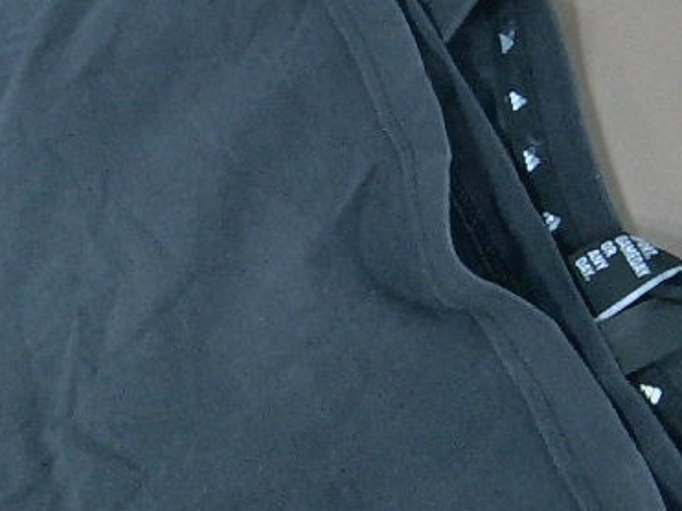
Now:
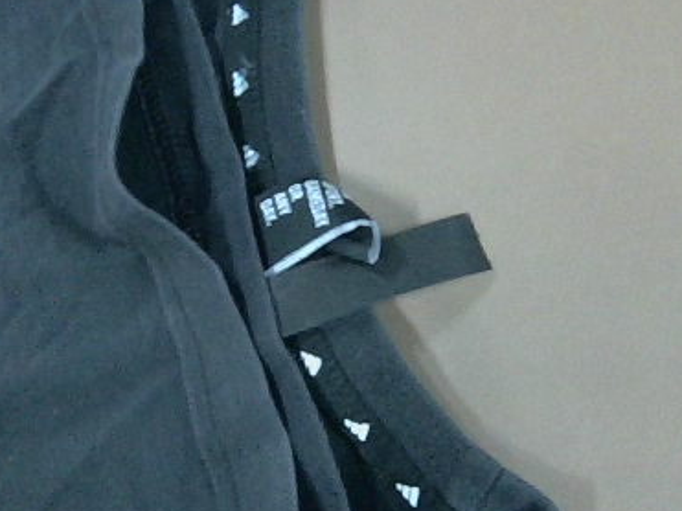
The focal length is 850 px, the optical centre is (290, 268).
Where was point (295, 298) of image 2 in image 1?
[626, 340]
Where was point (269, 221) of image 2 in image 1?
[587, 276]
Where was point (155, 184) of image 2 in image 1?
[476, 257]
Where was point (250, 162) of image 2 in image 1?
[553, 226]
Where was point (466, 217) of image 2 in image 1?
out of view
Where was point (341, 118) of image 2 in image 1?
[627, 174]
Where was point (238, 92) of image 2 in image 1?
[530, 168]
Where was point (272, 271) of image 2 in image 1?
[601, 318]
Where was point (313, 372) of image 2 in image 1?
[654, 401]
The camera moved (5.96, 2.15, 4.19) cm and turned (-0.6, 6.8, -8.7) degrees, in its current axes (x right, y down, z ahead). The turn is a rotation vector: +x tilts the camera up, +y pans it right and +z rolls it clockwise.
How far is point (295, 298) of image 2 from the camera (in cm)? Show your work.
Match in image 1: (626, 340)
Lens distortion: small
Without the rotation = (626, 340) rotated by (0.6, -6.8, 8.7) degrees = (501, 369)
Parallax in x = 501 - 295 = 206 px
Pixels from centre = 501 - 290 = 211 px
Depth = (focal length × move right - pixels from centre × move ahead) / parallax = (850 × 5.96 - 211 × 4.19) / 206 = (5066 - 884.09) / 206 = 4181.91 / 206 = 20.3 cm
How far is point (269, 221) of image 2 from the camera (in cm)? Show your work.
Match in image 1: (587, 276)
Lens distortion: small
Without the rotation = (587, 276) rotated by (0.6, -6.8, 8.7) degrees = (474, 303)
Parallax in x = 474 - 269 = 205 px
Pixels from centre = 474 - 290 = 184 px
Depth = (focal length × move right - pixels from centre × move ahead) / parallax = (850 × 5.96 - 184 × 4.19) / 205 = (5066 - 770.96) / 205 = 4295.04 / 205 = 21.0 cm
